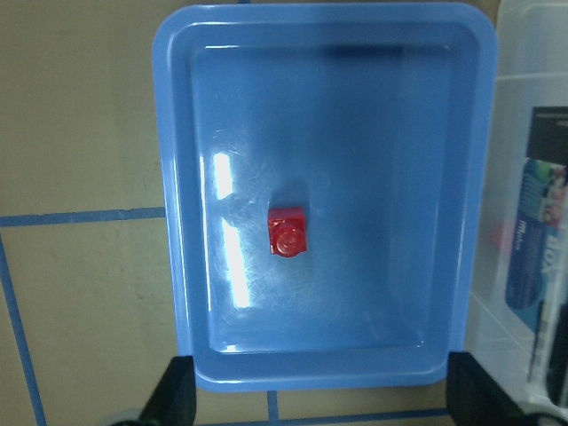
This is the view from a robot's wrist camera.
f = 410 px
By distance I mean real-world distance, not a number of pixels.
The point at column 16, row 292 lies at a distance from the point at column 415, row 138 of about 38.9 centimetres.
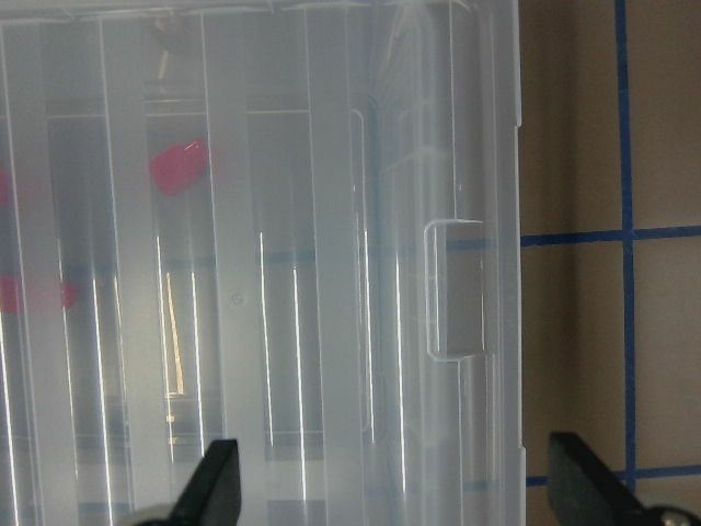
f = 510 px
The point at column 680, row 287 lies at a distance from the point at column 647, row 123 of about 16.1 centimetres.
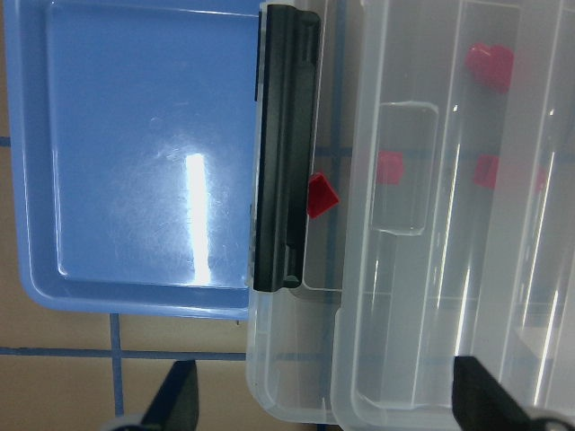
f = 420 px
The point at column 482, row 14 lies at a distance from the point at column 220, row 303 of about 38.7 centimetres.
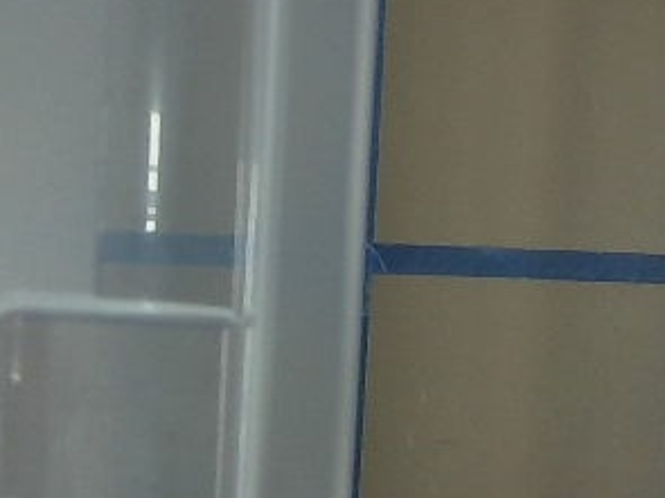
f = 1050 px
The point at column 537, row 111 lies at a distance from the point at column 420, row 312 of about 7.5 centimetres.
